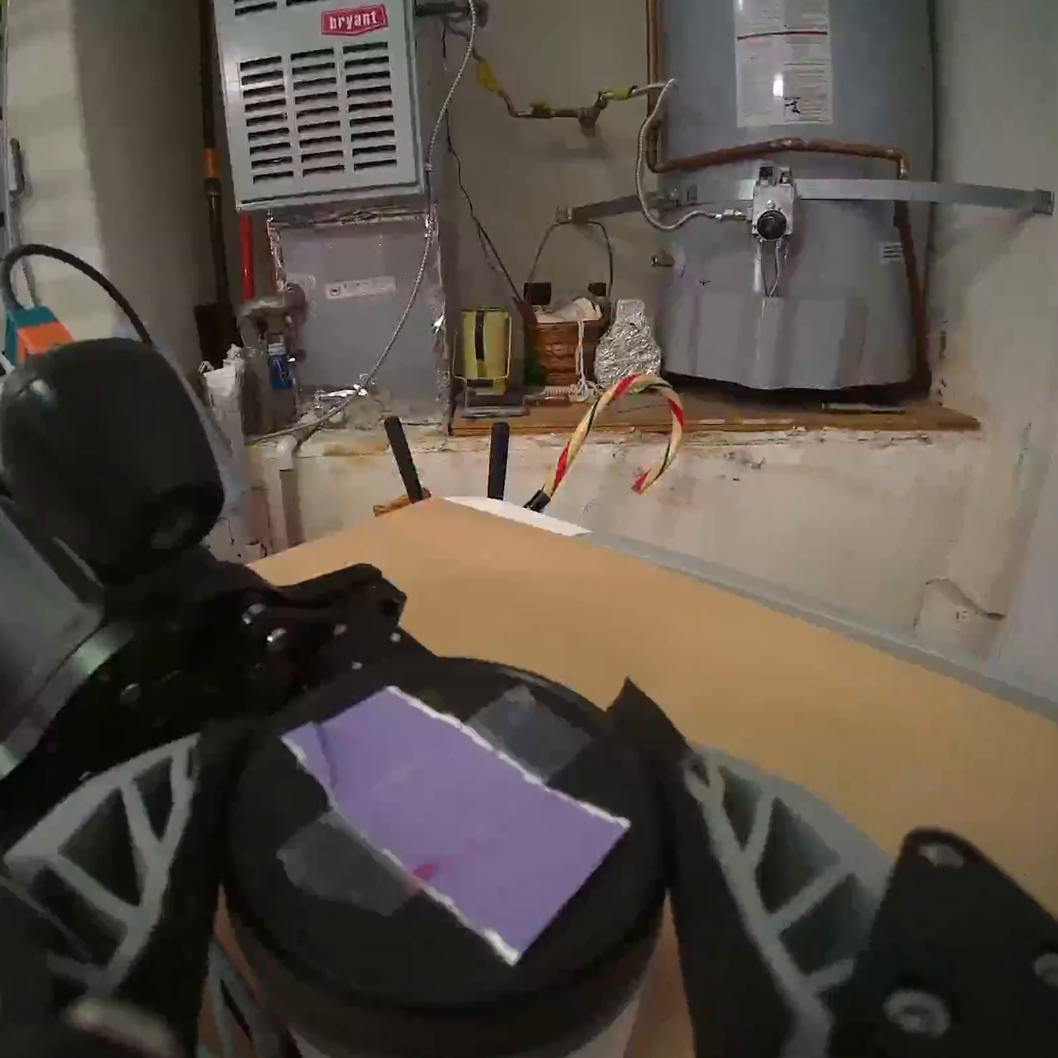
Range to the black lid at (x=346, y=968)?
7.3 centimetres

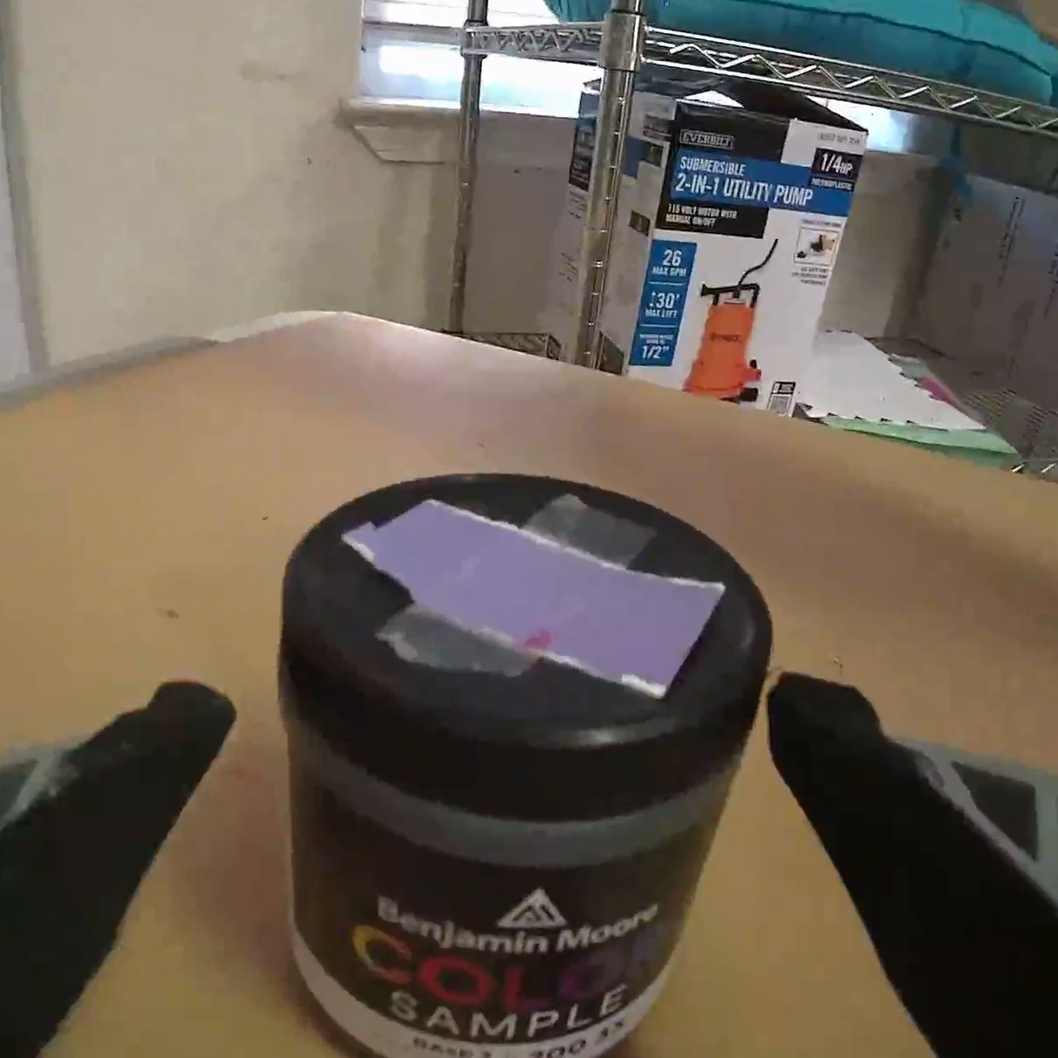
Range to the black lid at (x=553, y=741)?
9.4 centimetres

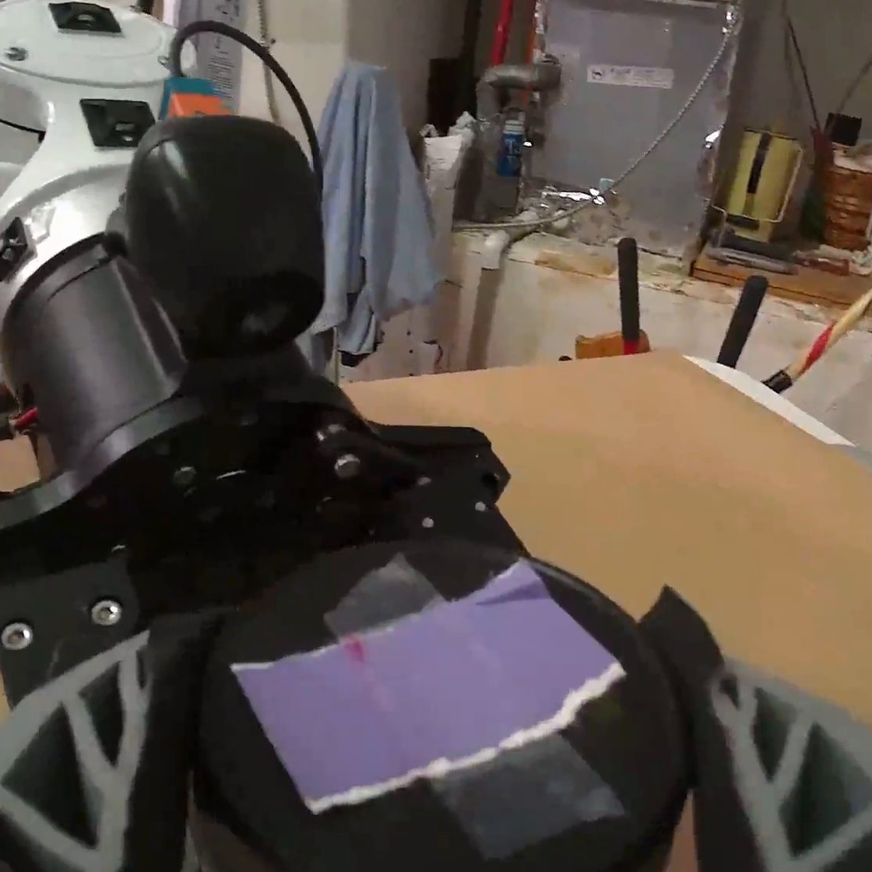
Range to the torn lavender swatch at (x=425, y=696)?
9.8 centimetres

